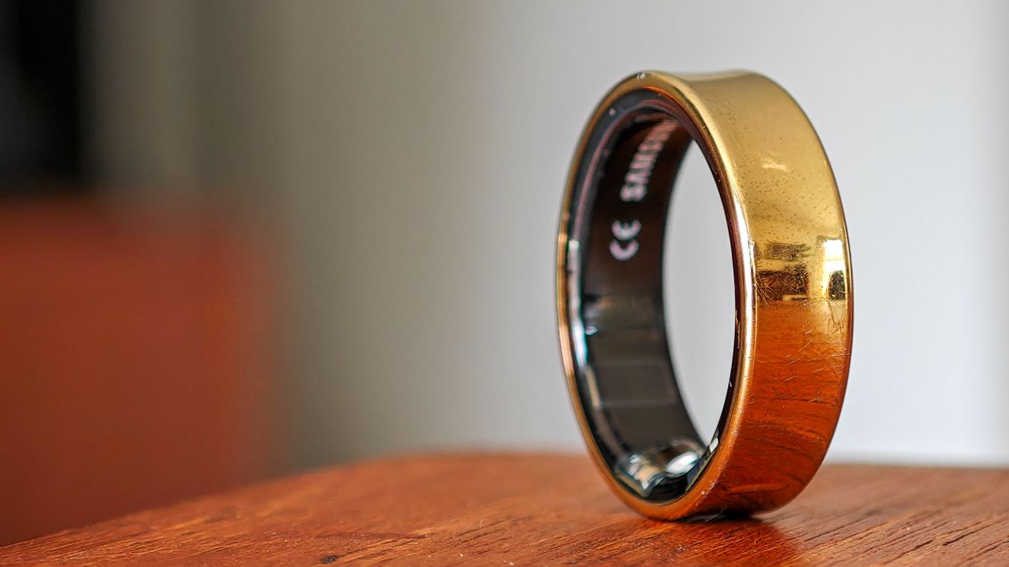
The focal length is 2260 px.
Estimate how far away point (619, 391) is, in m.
0.138
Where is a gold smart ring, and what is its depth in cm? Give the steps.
Location: (766, 294)
Endpoints: (694, 77), (713, 513)
Apparent size = √((713 − 694)² + (513 − 77)²) = 436 px
Real size ≈ 2.4 cm
Depth = focal length × real size / apparent size = 2260 × 2.4 / 436 = 12.4 cm
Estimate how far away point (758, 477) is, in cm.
12.3
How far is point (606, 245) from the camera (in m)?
0.139
